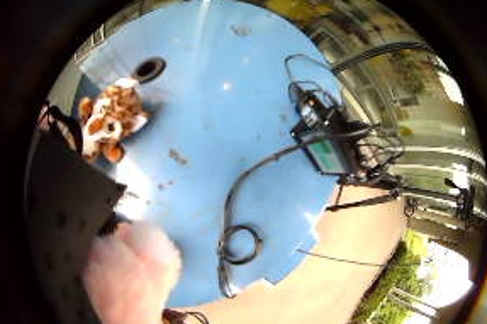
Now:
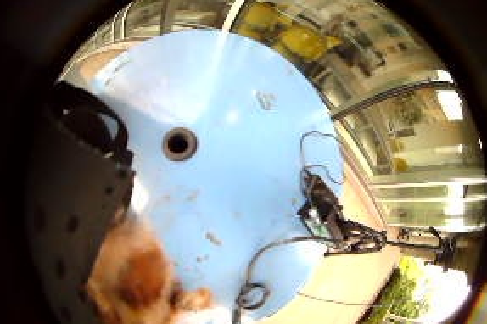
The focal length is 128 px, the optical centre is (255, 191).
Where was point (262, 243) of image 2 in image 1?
[246, 164]
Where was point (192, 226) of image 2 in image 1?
[155, 144]
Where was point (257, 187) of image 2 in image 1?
[232, 97]
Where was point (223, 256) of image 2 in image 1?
[193, 183]
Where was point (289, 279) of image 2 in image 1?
[288, 223]
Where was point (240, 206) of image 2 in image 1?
[211, 117]
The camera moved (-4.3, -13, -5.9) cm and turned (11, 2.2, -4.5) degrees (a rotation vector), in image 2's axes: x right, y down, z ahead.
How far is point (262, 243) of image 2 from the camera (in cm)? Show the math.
Same point in image 1: (246, 164)
Lens distortion: small
Without the rotation = (246, 164) rotated by (-11, -2.2, 4.5) degrees = (242, 188)
Disparity in y = 188 - 243 = -55 px
Pixels from centre = 188 - 191 = -3 px
Depth = (focal length × move down - pixels from centre × move ahead) / disparity = (128 × (-13) - (-3) × (-5.9)) / (-55) = (-1664 - 17.7) / (-55) = -1681.7 / (-55) = 30.6 cm
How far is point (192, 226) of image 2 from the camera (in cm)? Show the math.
Same point in image 1: (155, 144)
Lens distortion: too large to triangulate
Depth by eye ≈ 23.9 cm
